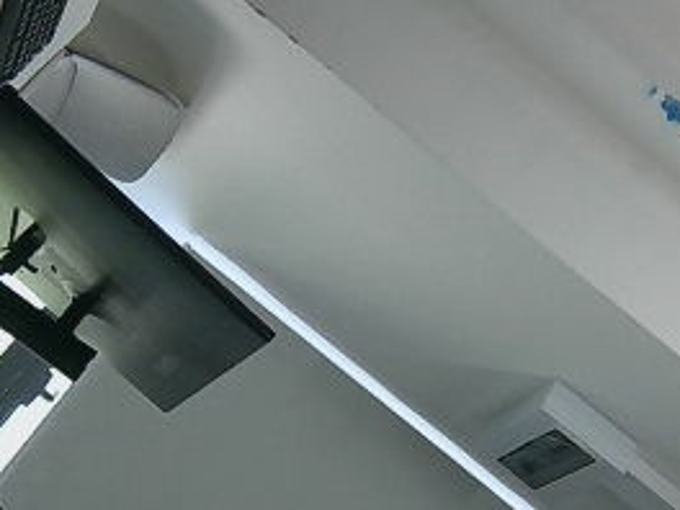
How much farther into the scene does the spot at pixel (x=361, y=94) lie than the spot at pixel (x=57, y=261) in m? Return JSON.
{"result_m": 1.19}
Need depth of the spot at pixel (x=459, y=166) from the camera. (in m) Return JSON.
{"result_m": 2.43}
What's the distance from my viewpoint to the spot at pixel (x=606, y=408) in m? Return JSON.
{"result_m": 2.70}
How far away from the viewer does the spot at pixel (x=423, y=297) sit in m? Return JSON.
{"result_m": 2.73}
